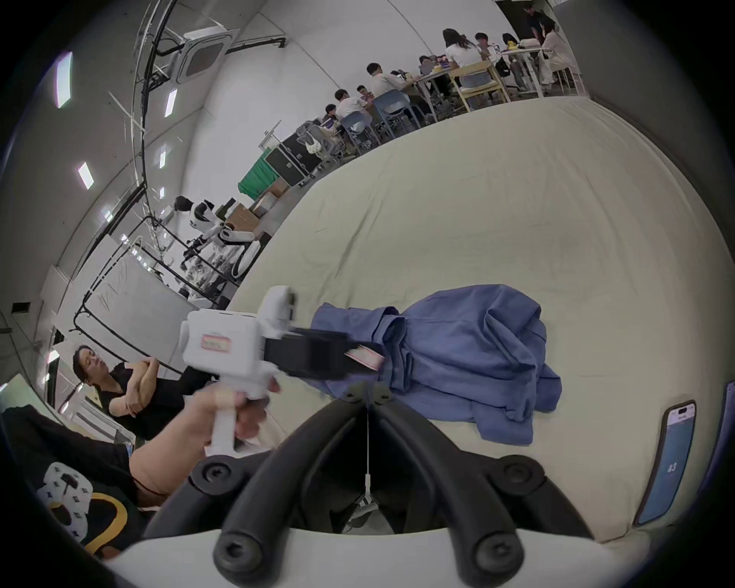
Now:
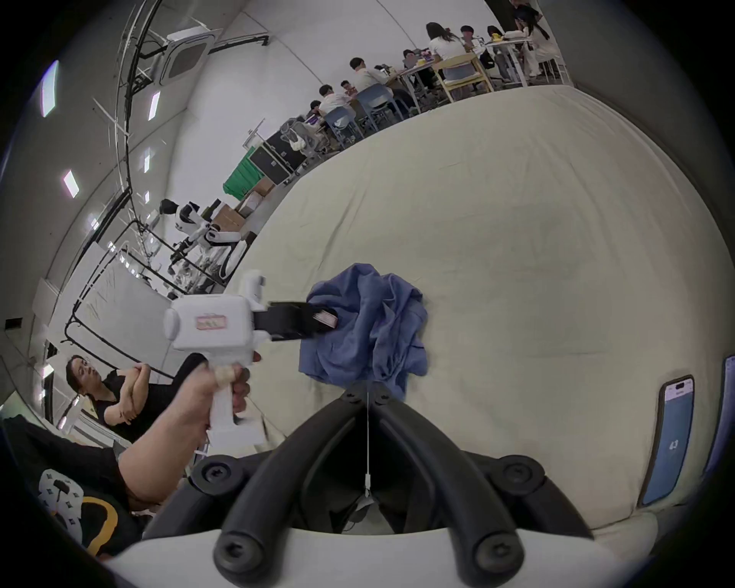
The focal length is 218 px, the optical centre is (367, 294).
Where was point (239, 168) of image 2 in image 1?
[255, 168]
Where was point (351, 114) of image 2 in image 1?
[368, 119]
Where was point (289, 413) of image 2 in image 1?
[300, 419]
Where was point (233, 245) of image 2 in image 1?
[247, 244]
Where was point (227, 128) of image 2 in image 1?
[243, 128]
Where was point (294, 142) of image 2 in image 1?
[310, 145]
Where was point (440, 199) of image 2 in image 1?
[458, 212]
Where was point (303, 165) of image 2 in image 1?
[318, 168]
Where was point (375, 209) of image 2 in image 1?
[392, 218]
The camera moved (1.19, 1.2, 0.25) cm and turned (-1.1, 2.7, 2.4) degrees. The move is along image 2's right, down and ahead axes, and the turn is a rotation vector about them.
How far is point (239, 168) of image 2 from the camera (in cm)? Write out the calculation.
Same point in image 1: (255, 168)
Lens distortion: too large to triangulate
Depth ≈ 655.8 cm
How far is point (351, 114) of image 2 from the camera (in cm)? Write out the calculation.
Same point in image 1: (368, 119)
Lens distortion: too large to triangulate
Depth ≈ 265.8 cm
